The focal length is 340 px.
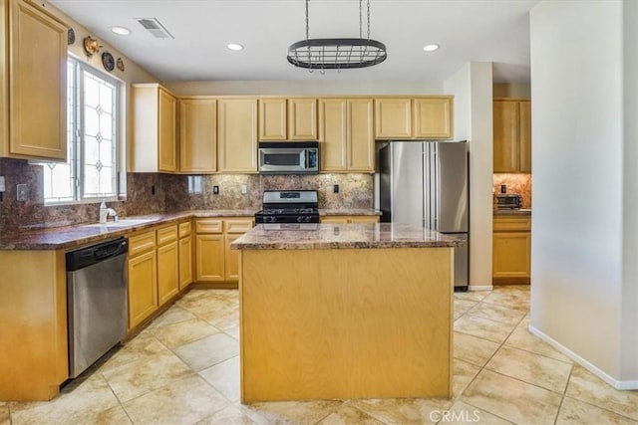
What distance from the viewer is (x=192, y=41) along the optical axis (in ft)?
11.0

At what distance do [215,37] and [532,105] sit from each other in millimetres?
2896

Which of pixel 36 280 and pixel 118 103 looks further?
pixel 118 103

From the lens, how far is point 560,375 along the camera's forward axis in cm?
216

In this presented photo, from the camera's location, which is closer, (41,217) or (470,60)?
(41,217)

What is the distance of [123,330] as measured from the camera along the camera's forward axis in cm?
260

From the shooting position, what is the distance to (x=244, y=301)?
6.11 feet

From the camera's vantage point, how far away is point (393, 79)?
4469 millimetres

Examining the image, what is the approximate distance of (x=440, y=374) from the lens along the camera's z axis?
1.93 m

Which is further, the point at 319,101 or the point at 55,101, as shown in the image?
the point at 319,101

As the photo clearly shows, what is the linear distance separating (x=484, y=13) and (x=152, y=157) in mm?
3525

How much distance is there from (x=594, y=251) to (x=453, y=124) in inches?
102

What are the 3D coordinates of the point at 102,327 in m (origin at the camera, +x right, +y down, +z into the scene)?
(-1.48, 0.79, 2.32)

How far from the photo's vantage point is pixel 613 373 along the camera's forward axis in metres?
2.04

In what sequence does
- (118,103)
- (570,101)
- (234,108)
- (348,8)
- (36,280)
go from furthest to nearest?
(234,108) > (118,103) > (348,8) > (570,101) > (36,280)

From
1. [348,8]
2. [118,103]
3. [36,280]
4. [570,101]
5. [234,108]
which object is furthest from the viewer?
[234,108]

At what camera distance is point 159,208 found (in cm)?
443

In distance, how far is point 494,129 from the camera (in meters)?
4.36

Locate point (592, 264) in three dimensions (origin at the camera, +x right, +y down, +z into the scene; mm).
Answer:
(1765, 334, 2191)

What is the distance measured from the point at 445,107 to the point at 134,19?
11.6 ft

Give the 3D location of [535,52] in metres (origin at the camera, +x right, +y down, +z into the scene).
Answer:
(1.74, -1.29, 2.72)

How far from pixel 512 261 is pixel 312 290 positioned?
3332mm

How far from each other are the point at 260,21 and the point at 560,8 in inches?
91.4
